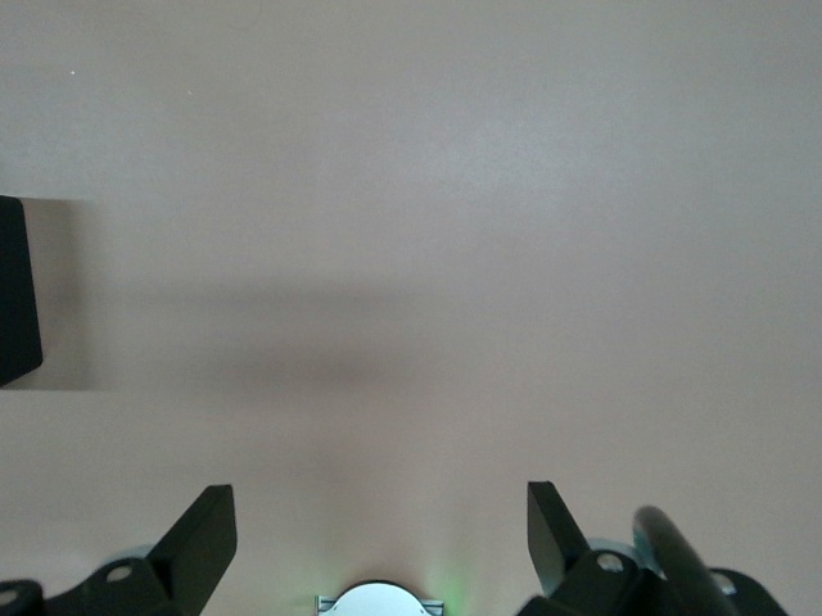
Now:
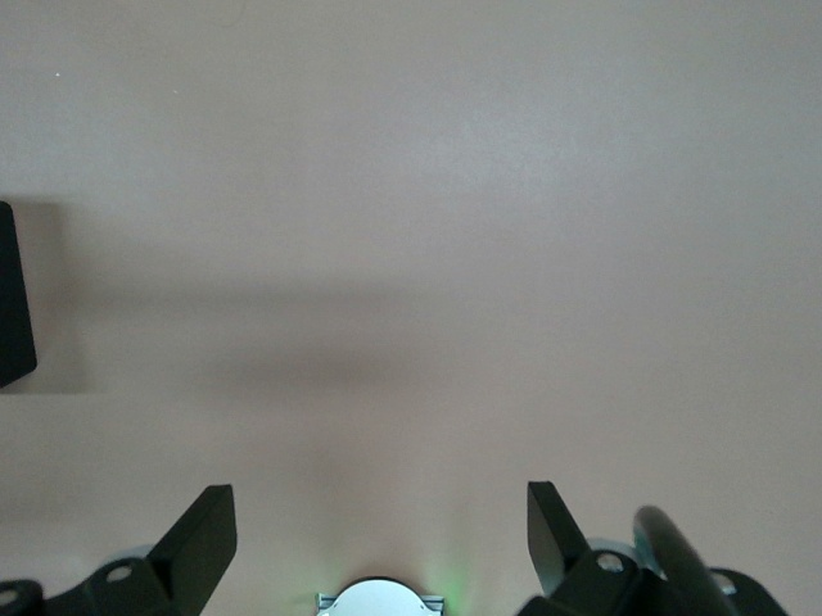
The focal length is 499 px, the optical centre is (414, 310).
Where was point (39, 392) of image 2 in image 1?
[43, 388]
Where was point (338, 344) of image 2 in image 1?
[345, 347]
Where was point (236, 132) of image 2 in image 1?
[249, 134]
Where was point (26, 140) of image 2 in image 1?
[39, 137]
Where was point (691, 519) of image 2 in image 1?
[692, 528]
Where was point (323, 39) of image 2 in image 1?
[337, 43]
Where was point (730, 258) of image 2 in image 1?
[735, 270]
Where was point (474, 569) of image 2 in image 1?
[474, 574]
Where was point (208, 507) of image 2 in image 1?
on the gripper
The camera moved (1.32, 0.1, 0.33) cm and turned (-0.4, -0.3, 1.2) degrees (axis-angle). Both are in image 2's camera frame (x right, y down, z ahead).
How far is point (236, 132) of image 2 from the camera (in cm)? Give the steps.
Match in image 1: (249, 134)
Lens distortion: small
Corrected for the turn = (249, 134) rotated by (0.4, 0.3, -1.2) degrees = (248, 134)
Parallax in x = 248 - 236 = 12 px
Pixels from centre = 248 - 414 = -166 px
Depth = (focal length · move right - pixels from centre · move ahead) / parallax = (499 · 1.32 - (-166) · 0.33) / 12 = (658.68 - (-54.78)) / 12 = 713.46 / 12 = 59.5 cm
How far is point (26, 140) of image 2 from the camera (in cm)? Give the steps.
Match in image 1: (39, 137)
Lens distortion: small
Corrected for the turn = (39, 137) rotated by (0.4, 0.3, -1.2) degrees = (39, 142)
Parallax in x = 39 - 26 = 13 px
Pixels from centre = 39 - 414 = -375 px
Depth = (focal length · move right - pixels from centre · move ahead) / parallax = (499 · 1.32 - (-375) · 0.33) / 13 = (658.68 - (-123.75)) / 13 = 782.43 / 13 = 60.2 cm
